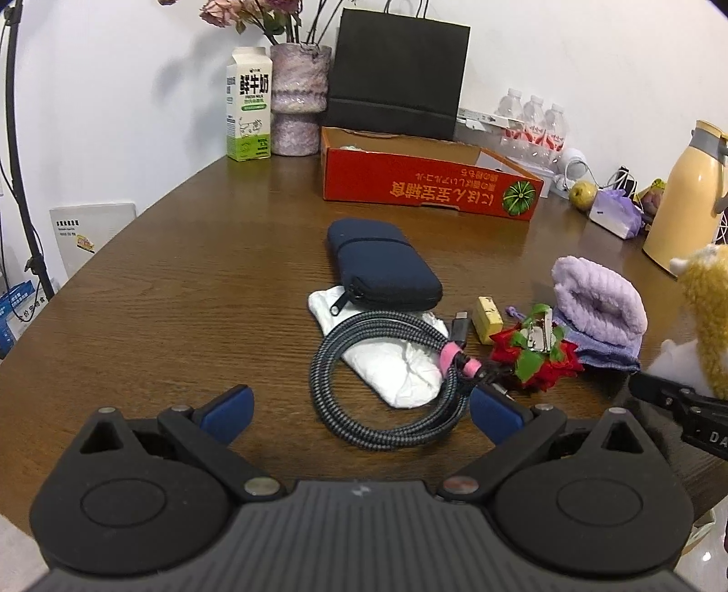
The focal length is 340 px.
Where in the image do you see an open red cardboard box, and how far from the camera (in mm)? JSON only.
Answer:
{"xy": [428, 182], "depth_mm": 427}

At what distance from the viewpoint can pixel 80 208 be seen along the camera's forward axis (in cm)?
77.6

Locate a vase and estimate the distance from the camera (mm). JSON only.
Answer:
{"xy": [298, 105], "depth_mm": 565}

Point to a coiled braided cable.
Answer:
(327, 380)

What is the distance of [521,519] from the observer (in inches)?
1.80

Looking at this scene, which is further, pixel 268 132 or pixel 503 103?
pixel 503 103

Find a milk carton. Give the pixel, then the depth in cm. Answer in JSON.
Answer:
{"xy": [249, 105], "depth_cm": 53.2}

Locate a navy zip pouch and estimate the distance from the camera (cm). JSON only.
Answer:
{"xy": [382, 264], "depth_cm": 24.4}

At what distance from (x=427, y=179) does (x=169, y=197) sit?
0.36 meters

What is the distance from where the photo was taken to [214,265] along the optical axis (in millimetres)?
283

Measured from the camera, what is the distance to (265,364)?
201 mm

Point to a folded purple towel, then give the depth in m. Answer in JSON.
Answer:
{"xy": [596, 301], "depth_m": 0.233}

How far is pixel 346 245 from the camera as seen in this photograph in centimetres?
26.9

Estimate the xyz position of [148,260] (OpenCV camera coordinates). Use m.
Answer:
(-0.208, -0.042, 0.281)

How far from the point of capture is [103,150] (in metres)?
0.69

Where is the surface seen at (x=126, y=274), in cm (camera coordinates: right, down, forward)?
(-21.8, -2.7, 25.8)

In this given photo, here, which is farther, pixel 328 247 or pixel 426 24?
pixel 426 24

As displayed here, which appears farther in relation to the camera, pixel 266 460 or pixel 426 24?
pixel 426 24

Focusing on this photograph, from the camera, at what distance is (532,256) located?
37.4 centimetres

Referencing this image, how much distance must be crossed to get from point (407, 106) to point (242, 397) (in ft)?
2.08

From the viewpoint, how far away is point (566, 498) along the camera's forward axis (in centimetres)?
4.8

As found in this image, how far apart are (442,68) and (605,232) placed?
0.46 metres

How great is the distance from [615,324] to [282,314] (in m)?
0.27
